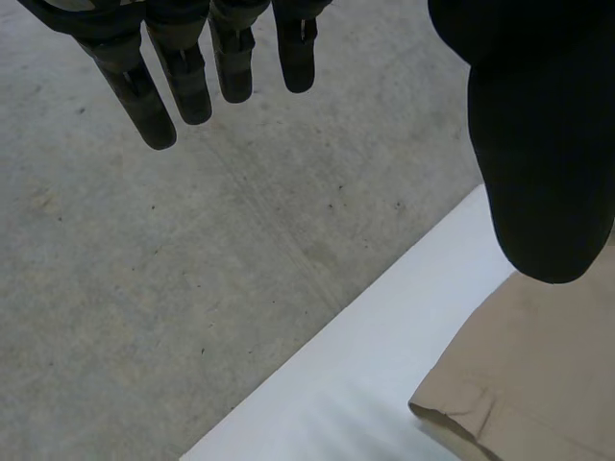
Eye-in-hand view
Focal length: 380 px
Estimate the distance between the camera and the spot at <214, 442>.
515mm.
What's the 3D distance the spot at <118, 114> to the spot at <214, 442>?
492mm.
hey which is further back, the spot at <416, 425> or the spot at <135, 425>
The spot at <135, 425>.
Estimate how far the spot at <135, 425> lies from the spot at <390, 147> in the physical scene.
616mm.
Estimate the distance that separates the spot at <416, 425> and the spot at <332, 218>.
402mm.
